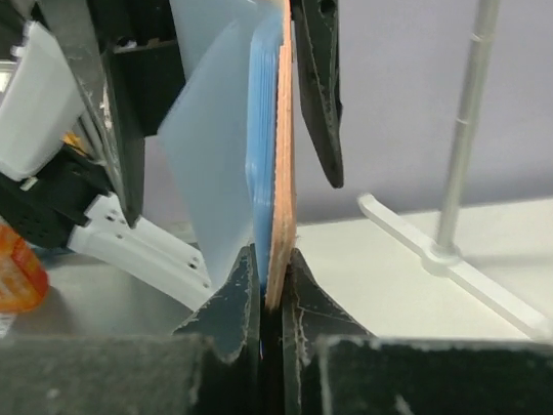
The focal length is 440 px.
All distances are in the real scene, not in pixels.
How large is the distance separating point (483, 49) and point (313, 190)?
400 mm

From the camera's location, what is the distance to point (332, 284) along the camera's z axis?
700mm

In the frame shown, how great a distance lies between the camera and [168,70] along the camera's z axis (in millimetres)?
227

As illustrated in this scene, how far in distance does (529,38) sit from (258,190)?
2.294 feet

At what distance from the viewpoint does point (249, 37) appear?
0.447 ft

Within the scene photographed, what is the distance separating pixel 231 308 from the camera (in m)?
0.092

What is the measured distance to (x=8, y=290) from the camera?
70.1cm

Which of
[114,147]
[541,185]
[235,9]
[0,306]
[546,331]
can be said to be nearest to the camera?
[235,9]

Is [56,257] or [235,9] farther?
[56,257]

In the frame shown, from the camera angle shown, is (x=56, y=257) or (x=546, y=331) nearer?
(x=546, y=331)

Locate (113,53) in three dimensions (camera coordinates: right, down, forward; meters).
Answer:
(-0.078, -0.074, 0.212)

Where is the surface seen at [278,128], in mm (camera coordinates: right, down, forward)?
(0, -17, 97)

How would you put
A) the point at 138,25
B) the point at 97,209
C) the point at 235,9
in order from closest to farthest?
the point at 235,9, the point at 138,25, the point at 97,209

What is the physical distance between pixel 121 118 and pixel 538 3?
0.640 metres

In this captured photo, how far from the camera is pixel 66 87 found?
1.170ft

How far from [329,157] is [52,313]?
2.306 ft

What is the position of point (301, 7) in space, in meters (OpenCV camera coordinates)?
(0.011, -0.091, 0.200)

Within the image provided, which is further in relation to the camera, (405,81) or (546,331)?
(405,81)

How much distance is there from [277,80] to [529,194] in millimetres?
852

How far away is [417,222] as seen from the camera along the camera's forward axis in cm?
77.4

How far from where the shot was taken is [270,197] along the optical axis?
0.091 metres

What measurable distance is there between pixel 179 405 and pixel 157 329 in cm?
69.5

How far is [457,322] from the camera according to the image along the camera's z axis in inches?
24.30
